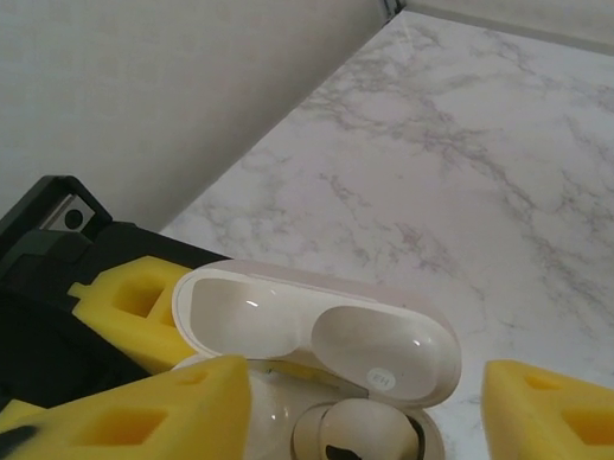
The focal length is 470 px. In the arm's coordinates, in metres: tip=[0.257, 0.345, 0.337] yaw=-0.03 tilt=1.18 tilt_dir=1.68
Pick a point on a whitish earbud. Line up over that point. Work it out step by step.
Whitish earbud: at (353, 447)
Spot straight below the gripper: (365, 378)
Error right in the picture ≈ -0.003 m
Error up in the picture ≈ -0.013 m
Picture right, in the arm's axes = (cos(yaw), sin(yaw)) = (cos(-0.03), sin(-0.03)) = (1.000, -0.030)
Picture up, in the arm's axes = (-sin(yaw), cos(yaw)) = (0.030, 1.000)
Move = error right · picture right + error up · picture up = -0.003 · (1.000, -0.030) + (-0.013) · (0.030, 1.000) = (-0.003, -0.013) m
New position = tip + move = (0.257, 0.345) + (-0.003, -0.013) = (0.254, 0.332) m
Distance to move = √((-0.003)² + (-0.013)²) = 0.013 m
Lined up before moving (within 0.02 m)? 0.013 < 0.02, so yes
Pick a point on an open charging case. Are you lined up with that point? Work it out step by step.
Open charging case: at (324, 340)
Spot straight below the gripper: (365, 378)
Error right in the picture ≈ -0.006 m
Error up in the picture ≈ 0.005 m
Picture right, in the arm's axes = (cos(yaw), sin(yaw)) = (cos(-0.03), sin(-0.03)) = (1.000, -0.030)
Picture up, in the arm's axes = (-sin(yaw), cos(yaw)) = (0.030, 1.000)
Move = error right · picture right + error up · picture up = -0.006 · (1.000, -0.030) + 0.005 · (0.030, 1.000) = (-0.006, 0.005) m
New position = tip + move = (0.257, 0.345) + (-0.006, 0.005) = (0.251, 0.350) m
Distance to move = √((-0.006)² + 0.005²) = 0.008 m
Lined up (within 0.02 m)? 0.008 < 0.02, so yes
